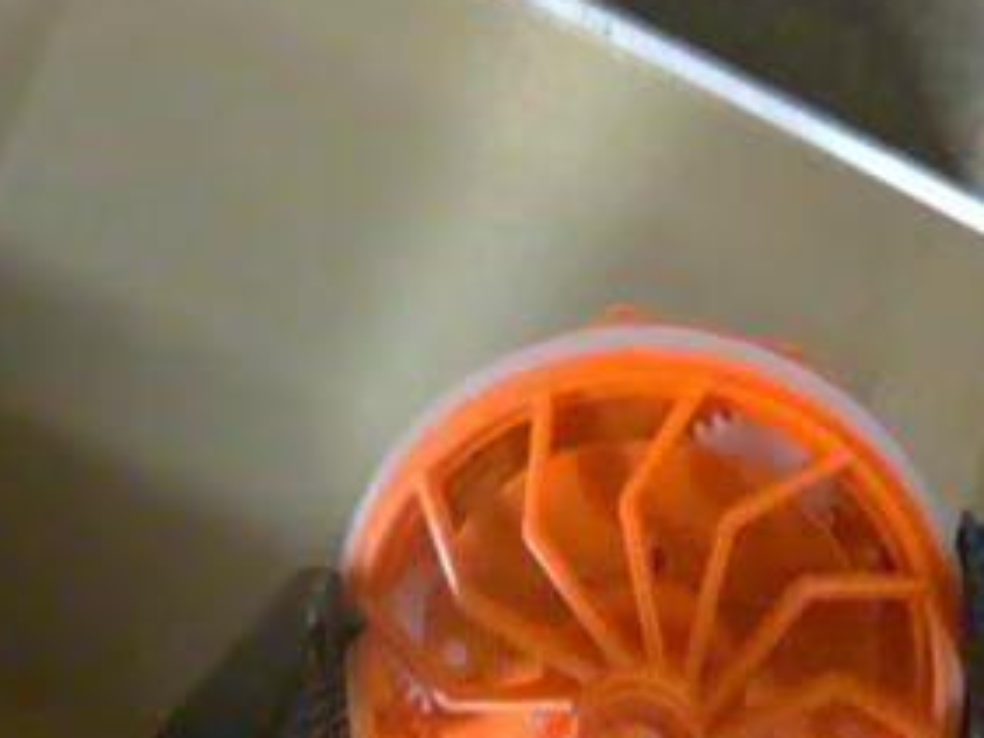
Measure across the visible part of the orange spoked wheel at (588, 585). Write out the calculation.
True size: about 4.6 cm
Edges: (348, 585), (954, 585)
Apparent size = 954 - 348 = 606 px
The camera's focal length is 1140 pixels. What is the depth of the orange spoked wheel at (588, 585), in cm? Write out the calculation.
Depth = focal length * true size / apparent size = 1140 * 4.6 / 606 = 8.7 cm
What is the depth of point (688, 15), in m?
0.222
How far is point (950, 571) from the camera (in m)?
0.085
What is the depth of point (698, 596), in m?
0.083
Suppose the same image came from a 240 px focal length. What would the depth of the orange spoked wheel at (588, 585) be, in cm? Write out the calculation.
Depth = focal length * true size / apparent size = 240 * 4.6 / 606 = 1.8 cm
